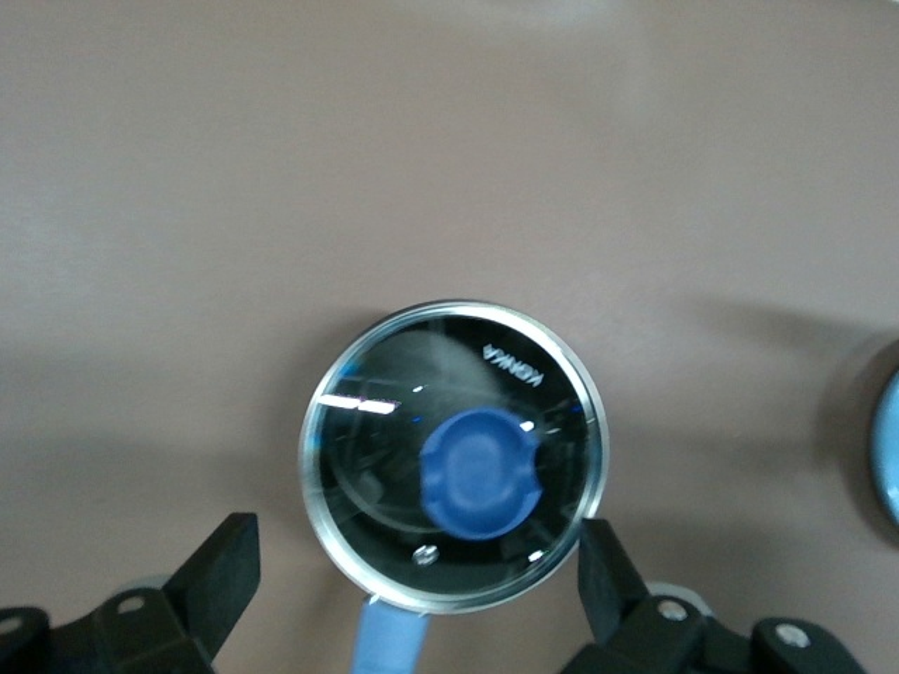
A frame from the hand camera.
[INFO] the lid measured width (millimetres): 172
[INFO] proximity winner the blue handle vs the lid: lid
